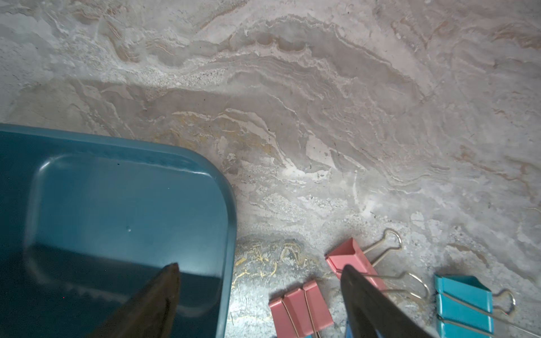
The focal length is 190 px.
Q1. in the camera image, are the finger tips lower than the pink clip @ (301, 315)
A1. No.

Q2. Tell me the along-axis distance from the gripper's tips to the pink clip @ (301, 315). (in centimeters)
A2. The pink clip @ (301, 315) is 3.4 cm ahead.

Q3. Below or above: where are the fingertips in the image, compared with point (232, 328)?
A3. In the image, the fingertips are above point (232, 328).

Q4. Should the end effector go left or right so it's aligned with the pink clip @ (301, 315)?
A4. Hmm, right.

